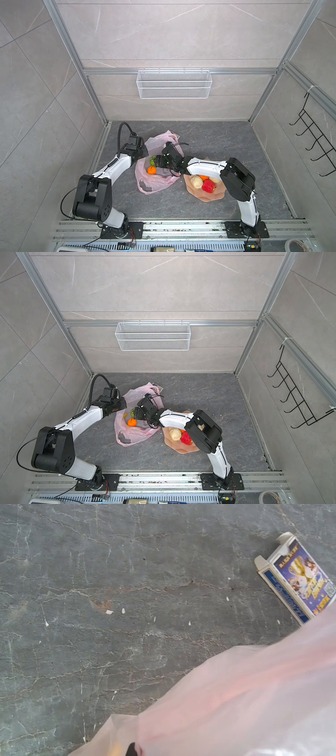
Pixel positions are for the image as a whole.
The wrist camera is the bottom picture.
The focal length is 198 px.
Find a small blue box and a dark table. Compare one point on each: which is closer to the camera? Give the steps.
Small blue box: at (297, 578), depth ~ 23.5 cm
Dark table: at (12, 628), depth ~ 17.7 cm
Comparison: 17.7 < 23.5
Closer: dark table
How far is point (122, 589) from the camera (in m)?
0.205
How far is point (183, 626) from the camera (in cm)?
21.4
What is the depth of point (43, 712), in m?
0.172
